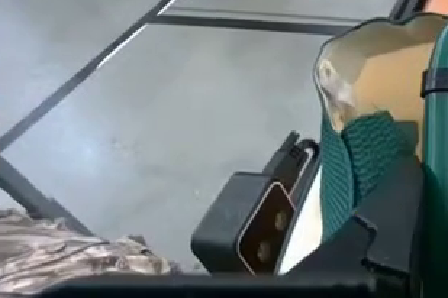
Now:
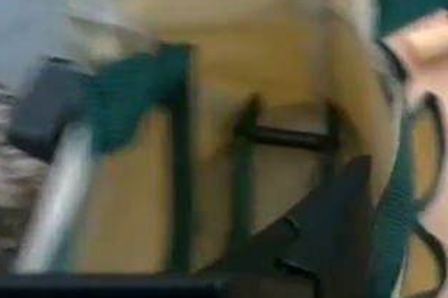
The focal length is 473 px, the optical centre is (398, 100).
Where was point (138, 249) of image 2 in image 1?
out of view
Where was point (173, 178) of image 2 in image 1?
hidden
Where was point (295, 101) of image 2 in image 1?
out of view
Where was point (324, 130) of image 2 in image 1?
out of view
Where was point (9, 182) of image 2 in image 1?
out of view
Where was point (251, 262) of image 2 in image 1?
on the gripper
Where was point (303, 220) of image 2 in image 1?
on the gripper
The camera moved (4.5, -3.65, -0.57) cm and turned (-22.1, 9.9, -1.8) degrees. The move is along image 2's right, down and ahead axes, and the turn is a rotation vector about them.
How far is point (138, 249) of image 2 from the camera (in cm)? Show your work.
Match in image 1: out of view, so can't triangulate
Depth by eye ≈ 14.1 cm
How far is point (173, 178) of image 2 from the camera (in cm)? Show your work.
Match in image 1: hidden, so can't triangulate
Depth by eye ≈ 15.2 cm
